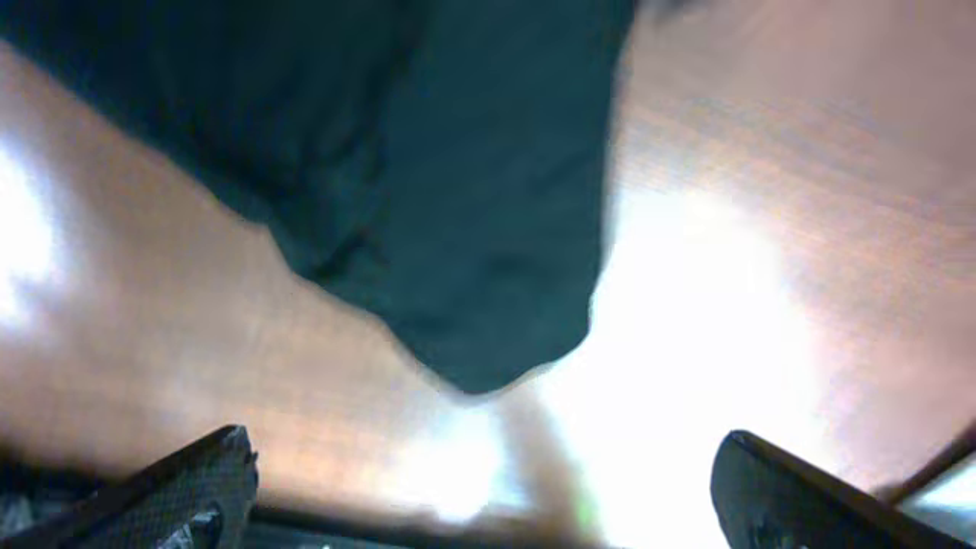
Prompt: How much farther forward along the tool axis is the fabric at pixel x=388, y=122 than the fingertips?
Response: 13.8cm

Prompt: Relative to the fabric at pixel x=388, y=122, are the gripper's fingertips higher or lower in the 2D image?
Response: lower

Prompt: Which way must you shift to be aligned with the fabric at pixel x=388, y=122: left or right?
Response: left

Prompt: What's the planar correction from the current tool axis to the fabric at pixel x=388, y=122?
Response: left by 4.0cm / up by 4.3cm

